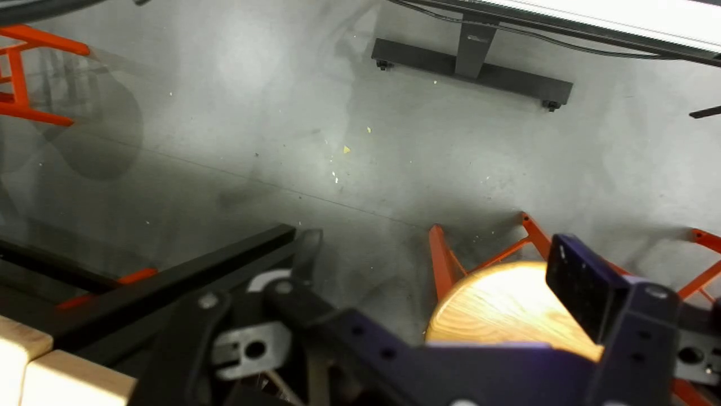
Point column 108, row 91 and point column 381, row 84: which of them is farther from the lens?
point column 108, row 91

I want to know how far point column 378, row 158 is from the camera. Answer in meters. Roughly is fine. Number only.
1.4

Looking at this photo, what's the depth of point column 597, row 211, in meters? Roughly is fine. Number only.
1.2

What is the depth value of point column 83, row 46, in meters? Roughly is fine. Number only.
1.5

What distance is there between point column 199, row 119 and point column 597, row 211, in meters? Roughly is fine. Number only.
1.4

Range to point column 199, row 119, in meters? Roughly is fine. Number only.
1.5

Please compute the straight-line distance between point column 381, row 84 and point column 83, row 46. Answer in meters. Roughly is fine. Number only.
1.1

